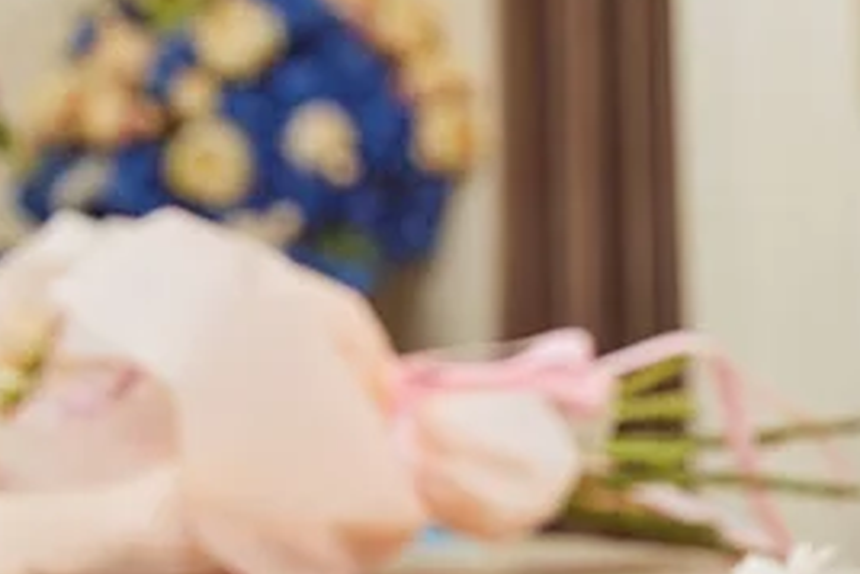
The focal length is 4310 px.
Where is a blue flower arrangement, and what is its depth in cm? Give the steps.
Pixel: (261, 107)
Opposite edges: (40, 91), (473, 123)
Size in pixels = sqrt((473 - 40)^2 + (123 - 91)^2) = 434 px
Real size ≈ 38.3 cm
Distance = focal length * real size / size in pixels = 4310 * 38.3 / 434 = 380.4 cm
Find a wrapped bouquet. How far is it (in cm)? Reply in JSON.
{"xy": [290, 428], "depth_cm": 227.1}
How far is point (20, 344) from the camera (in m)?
2.342
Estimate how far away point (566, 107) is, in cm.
354.5
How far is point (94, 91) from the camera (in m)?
3.807
